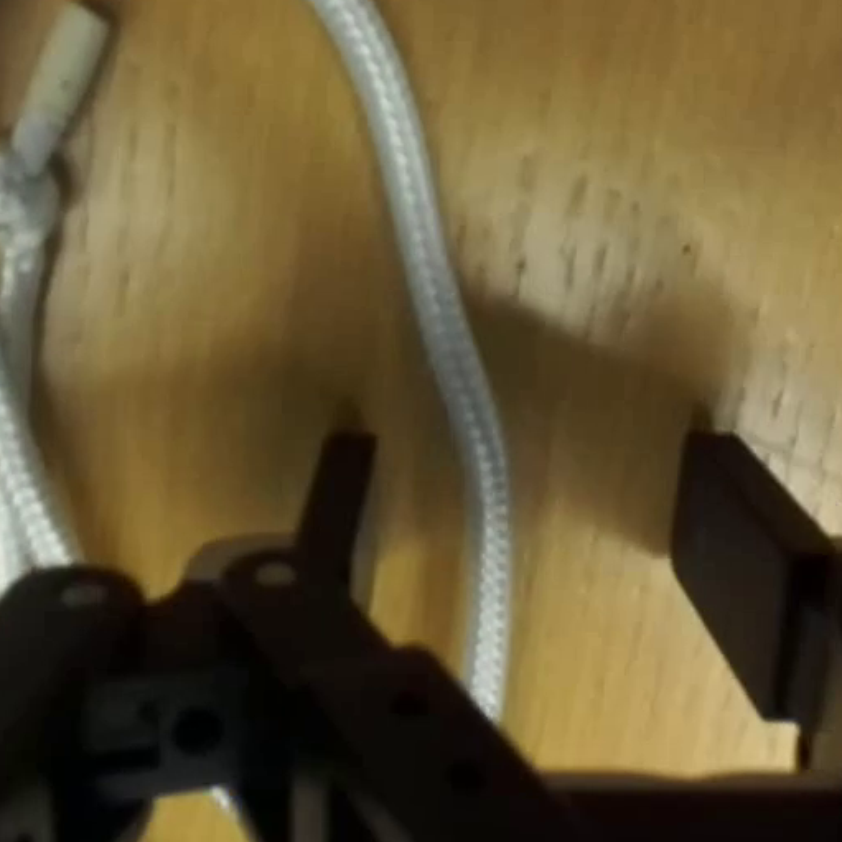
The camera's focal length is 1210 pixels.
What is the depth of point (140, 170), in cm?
15.5
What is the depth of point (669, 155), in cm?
15.9
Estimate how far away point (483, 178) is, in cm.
15.9
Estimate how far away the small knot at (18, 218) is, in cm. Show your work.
Real size: about 1.1 cm
Opposite edges: (18, 160), (18, 251)
Size in the image = 251 - 160 = 91 px
Distance = focal length * real size / size in the image = 1210 * 1.1 / 91 = 14.6 cm
